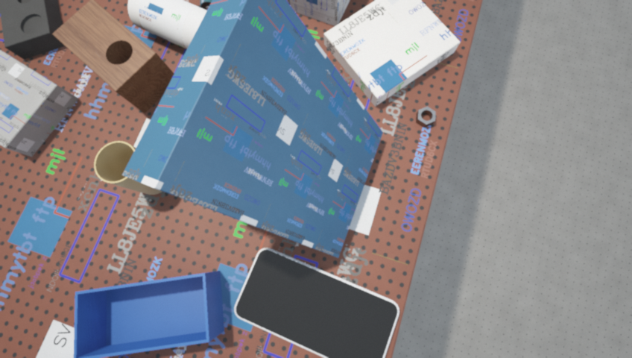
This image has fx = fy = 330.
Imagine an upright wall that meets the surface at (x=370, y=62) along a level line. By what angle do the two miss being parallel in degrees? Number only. 90
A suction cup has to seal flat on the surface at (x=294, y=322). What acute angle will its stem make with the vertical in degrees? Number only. 0
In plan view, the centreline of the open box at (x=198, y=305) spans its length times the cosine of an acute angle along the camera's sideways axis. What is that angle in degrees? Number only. 8
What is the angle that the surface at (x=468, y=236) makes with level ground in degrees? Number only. 0
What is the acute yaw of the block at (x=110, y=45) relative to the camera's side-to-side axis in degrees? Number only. 41
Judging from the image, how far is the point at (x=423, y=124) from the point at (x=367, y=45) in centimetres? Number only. 11.2
